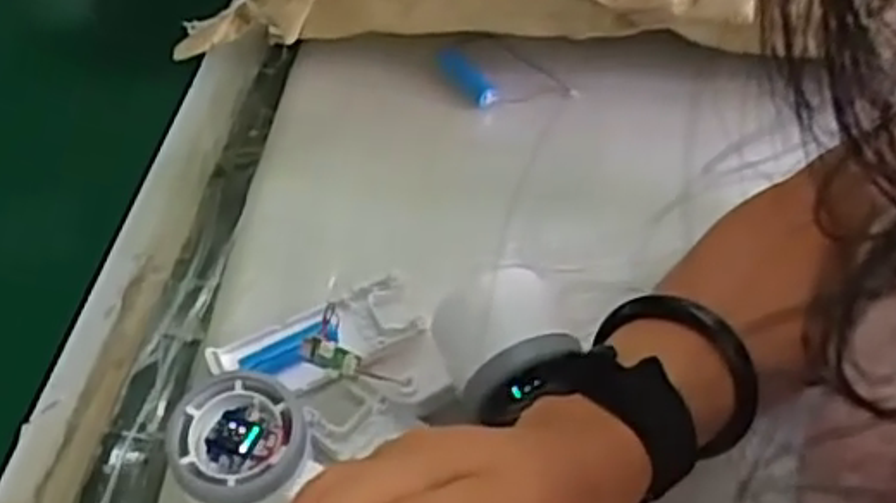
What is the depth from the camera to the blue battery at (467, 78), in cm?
59.8
